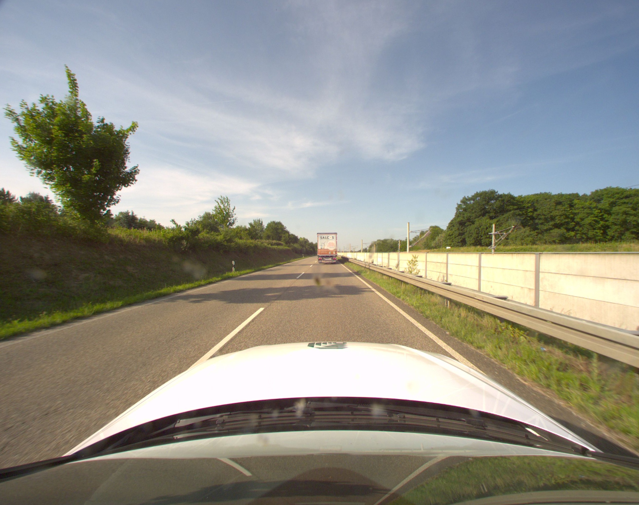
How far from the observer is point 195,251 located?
1955 centimetres

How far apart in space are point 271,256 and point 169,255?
2597cm

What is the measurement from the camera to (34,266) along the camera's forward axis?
8310mm

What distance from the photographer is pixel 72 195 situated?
11.1 metres

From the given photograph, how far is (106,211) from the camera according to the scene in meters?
12.7

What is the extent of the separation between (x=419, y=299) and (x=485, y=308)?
2.69 metres

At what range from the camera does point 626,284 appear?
947 centimetres

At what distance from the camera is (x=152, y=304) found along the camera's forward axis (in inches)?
280

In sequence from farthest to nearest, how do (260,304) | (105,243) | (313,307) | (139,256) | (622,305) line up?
1. (139,256)
2. (105,243)
3. (622,305)
4. (260,304)
5. (313,307)

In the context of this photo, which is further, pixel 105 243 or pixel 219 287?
pixel 105 243

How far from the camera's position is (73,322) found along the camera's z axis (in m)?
5.36

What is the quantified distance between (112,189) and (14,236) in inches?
171

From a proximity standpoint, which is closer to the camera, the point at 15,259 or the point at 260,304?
the point at 260,304

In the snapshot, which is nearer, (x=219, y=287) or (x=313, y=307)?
(x=313, y=307)

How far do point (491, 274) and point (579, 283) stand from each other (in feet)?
19.6

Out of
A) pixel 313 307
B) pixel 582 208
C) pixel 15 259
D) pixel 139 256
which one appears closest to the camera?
pixel 313 307

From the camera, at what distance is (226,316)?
5756 millimetres

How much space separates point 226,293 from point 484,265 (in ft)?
59.6

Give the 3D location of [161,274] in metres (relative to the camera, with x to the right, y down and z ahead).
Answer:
(-8.87, 1.25, 13.05)

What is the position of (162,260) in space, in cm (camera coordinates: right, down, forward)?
(-1002, 55, 1488)

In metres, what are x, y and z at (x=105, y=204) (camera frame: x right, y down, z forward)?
(-11.34, -2.38, 12.44)

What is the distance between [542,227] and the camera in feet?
261

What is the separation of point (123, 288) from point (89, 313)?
5.09 meters
